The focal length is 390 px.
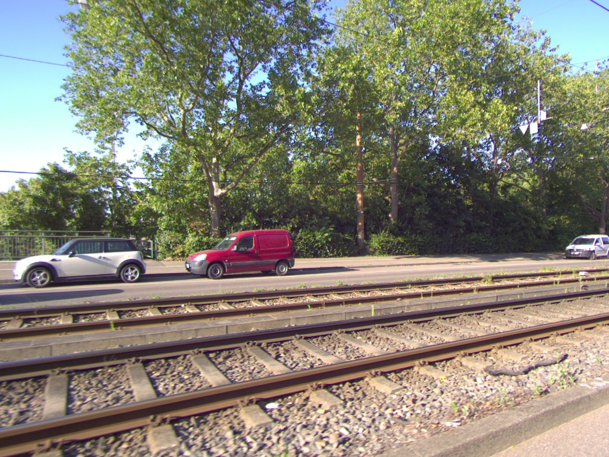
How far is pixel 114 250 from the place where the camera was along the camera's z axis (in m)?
12.5

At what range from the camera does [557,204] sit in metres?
43.0

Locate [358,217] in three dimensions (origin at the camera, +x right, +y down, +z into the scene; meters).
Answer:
(3.59, -0.70, 25.67)

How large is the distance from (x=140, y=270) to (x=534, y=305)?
11353mm

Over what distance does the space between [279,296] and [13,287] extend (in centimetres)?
789

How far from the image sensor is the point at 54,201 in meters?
18.4

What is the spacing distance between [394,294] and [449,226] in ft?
75.7

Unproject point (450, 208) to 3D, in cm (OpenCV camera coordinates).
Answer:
(1057, -138, 2795)

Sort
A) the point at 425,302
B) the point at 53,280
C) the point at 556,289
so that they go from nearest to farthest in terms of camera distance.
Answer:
1. the point at 425,302
2. the point at 556,289
3. the point at 53,280

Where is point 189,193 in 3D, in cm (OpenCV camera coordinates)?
(-641, -188, 2157)

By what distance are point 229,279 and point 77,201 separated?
1142 centimetres

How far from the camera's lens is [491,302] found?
24.1 feet

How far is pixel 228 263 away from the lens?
14128 millimetres

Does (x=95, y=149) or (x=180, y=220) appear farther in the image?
(x=180, y=220)

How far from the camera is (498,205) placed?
3169 cm

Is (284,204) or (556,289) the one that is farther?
(284,204)

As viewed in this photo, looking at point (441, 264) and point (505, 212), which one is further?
point (505, 212)

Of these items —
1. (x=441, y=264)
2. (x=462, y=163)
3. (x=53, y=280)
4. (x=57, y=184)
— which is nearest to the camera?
(x=53, y=280)

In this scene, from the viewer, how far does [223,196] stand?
2395 centimetres

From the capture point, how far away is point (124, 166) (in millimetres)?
23087

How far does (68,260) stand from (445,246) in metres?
24.8

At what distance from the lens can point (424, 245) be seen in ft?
91.0

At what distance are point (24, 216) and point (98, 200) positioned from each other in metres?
5.72
